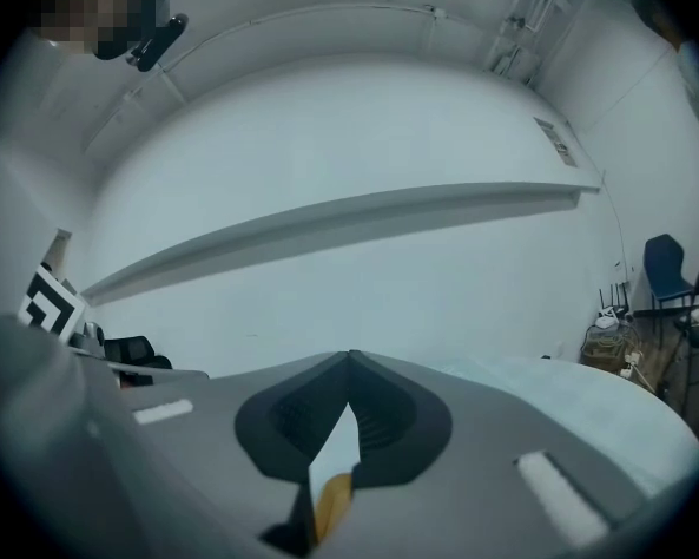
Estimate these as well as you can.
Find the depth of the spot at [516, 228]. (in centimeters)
87.2
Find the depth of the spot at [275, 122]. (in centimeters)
81.8
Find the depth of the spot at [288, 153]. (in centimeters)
78.0
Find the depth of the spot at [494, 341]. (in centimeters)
79.0
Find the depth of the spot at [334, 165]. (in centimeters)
76.3
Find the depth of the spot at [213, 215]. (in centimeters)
74.9
